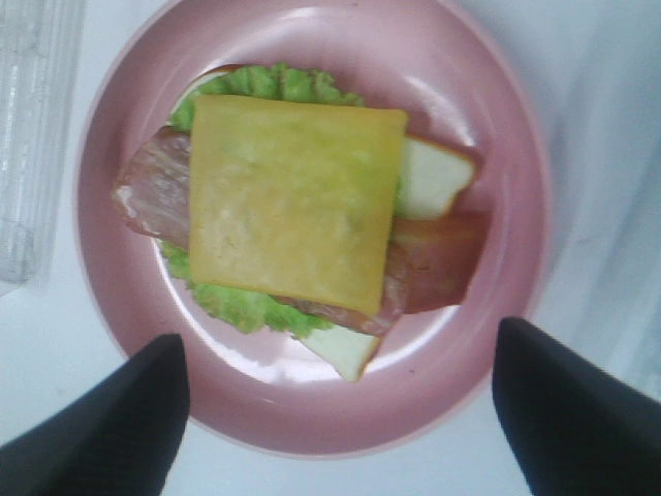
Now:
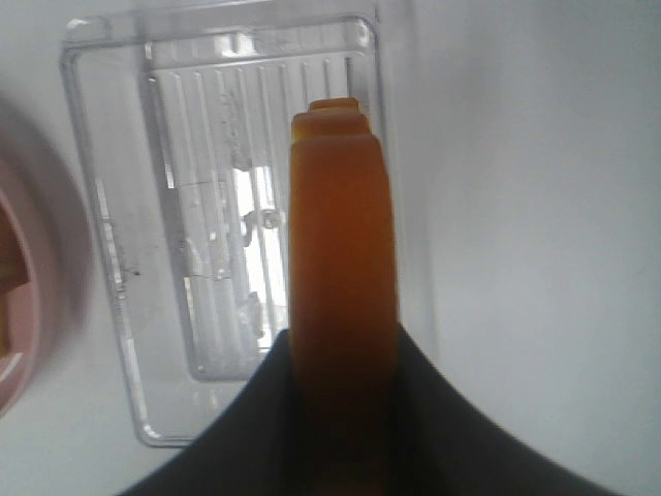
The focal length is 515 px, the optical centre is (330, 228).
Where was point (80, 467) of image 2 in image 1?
out of view
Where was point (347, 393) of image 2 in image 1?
moved
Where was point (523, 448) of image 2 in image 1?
on the gripper
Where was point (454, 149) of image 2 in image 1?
out of view
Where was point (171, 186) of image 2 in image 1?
out of view
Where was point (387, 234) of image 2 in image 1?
moved
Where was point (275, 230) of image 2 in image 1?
out of view
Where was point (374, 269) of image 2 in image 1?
moved
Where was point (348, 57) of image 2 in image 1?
out of view
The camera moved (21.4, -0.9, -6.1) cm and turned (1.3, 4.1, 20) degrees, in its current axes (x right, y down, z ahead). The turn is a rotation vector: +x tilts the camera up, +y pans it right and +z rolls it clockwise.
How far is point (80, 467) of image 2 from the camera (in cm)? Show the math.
In image 1: out of view, so can't triangulate
Depth by eye ≈ 32.2 cm
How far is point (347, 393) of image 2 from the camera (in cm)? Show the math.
In image 1: it moved, so can't triangulate
Depth by eye ≈ 9.3 cm
